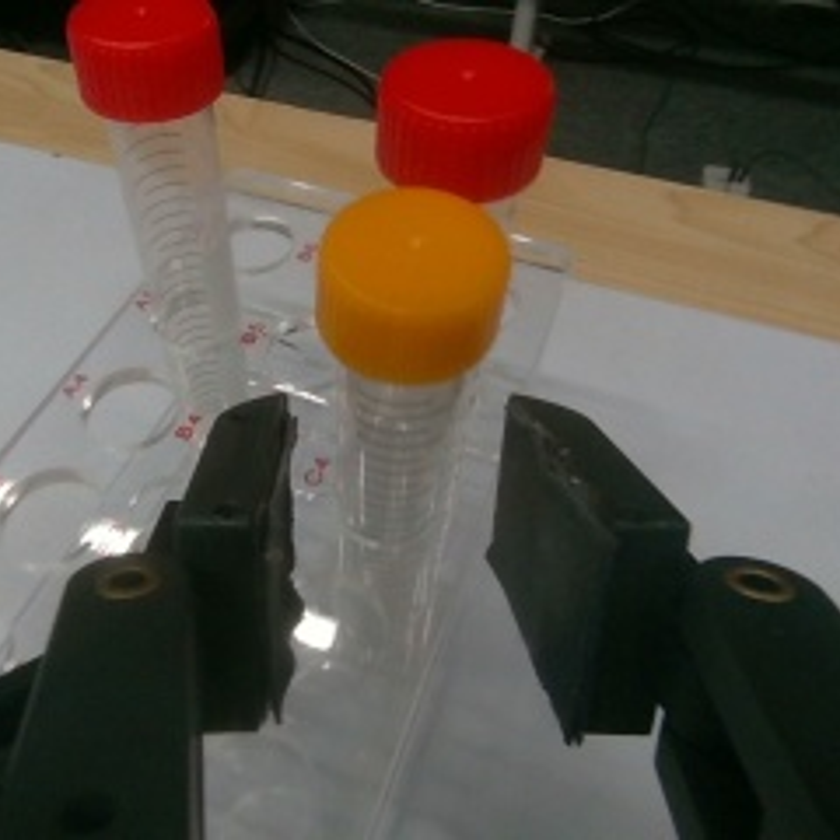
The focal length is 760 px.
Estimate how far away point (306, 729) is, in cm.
15.9
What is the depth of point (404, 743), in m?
0.162
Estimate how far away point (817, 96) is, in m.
1.481
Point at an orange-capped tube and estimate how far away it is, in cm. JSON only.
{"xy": [411, 257], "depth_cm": 8.0}
